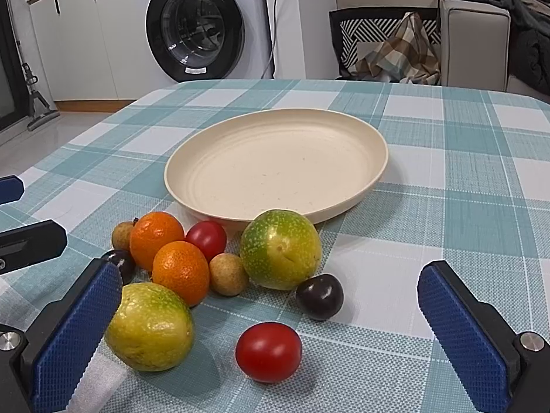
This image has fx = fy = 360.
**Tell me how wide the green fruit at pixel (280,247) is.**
4.5 cm

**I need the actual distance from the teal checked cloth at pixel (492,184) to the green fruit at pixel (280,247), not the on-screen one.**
21.2 cm

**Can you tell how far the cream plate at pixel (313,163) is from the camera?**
33.6 cm

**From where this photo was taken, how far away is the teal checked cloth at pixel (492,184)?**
27.3 cm

